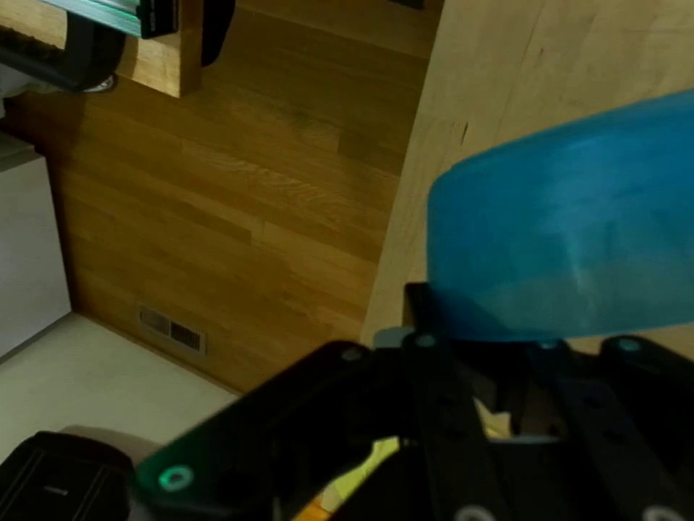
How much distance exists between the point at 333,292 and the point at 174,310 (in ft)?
2.348

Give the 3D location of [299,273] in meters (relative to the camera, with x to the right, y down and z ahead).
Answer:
(-0.145, 0.039, 1.612)

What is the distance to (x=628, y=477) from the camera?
77 mm

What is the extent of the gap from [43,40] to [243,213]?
1116mm

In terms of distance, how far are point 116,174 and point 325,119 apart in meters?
0.825

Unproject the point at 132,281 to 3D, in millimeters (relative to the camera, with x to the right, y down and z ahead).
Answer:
(-809, 81, 1992)

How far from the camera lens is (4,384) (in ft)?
6.281

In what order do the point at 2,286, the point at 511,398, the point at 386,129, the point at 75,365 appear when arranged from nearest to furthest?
1. the point at 511,398
2. the point at 386,129
3. the point at 2,286
4. the point at 75,365

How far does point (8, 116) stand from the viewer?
1828mm

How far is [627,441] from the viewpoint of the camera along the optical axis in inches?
3.42

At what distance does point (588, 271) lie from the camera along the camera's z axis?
11.3cm

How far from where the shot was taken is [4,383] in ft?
6.299

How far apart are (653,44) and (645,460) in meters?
0.215

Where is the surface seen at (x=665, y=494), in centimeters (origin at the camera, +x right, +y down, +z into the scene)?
(4.4, 3.2, 7.3)

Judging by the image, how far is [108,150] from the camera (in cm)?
170.5

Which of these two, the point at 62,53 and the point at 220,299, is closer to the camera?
the point at 62,53

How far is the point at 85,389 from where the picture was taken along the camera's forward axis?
6.423ft

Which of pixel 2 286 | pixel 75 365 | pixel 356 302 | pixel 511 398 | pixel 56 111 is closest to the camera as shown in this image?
pixel 511 398

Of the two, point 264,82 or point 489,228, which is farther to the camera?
point 264,82

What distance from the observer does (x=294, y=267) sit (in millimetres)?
1608

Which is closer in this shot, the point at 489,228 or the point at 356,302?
the point at 489,228

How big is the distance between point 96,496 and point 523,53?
1.713 metres

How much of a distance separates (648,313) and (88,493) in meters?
1.784
